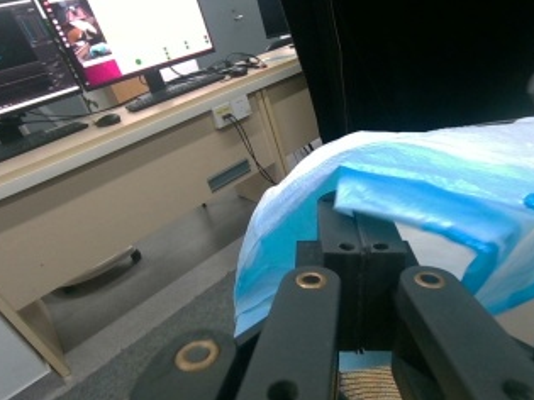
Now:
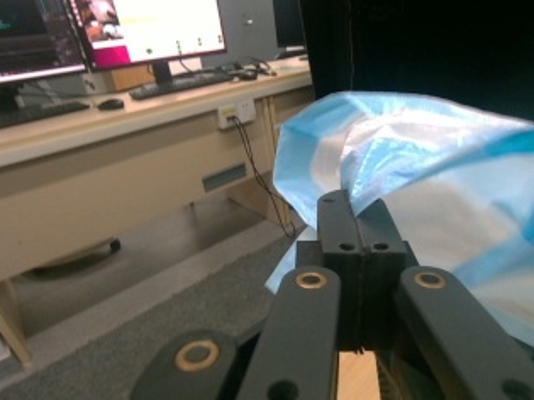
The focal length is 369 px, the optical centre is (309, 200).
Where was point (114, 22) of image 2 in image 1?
[99, 40]
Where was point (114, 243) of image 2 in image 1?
[134, 253]
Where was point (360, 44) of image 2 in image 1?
[344, 23]
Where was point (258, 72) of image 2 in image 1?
[248, 66]
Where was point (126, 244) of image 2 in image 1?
[146, 254]
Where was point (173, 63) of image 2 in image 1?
[164, 70]
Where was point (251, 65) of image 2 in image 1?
[241, 60]
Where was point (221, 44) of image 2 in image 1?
[208, 44]
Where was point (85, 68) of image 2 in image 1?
[79, 88]
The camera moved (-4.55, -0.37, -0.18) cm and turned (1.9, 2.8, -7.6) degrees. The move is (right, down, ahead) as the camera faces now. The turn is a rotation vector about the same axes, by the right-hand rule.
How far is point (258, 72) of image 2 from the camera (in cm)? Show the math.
In image 1: (248, 66)
Lens distortion: small
Corrected for the turn = (248, 66) rotated by (-1.9, -2.8, 7.6) degrees = (248, 71)
Parallax in x = 248 - 258 = -10 px
Pixels from centre = 248 - 309 = -61 px
Depth = (focal length * move right - pixels from centre * move ahead) / parallax = (369 * (-4.55) - (-61) * (-0.18)) / (-10) = (-1678.95 - 10.98) / (-10) = -1689.93 / (-10) = 169.0 cm
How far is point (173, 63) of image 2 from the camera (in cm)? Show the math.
In image 1: (164, 70)
Lens distortion: small
Corrected for the turn = (164, 70) rotated by (-1.9, -2.8, 7.6) degrees = (163, 62)
Parallax in x = 163 - 173 = -10 px
Pixels from centre = 163 - 309 = -146 px
Depth = (focal length * move right - pixels from centre * move ahead) / parallax = (369 * (-4.55) - (-146) * (-0.18)) / (-10) = (-1678.95 - 26.28) / (-10) = -1705.23 / (-10) = 170.5 cm
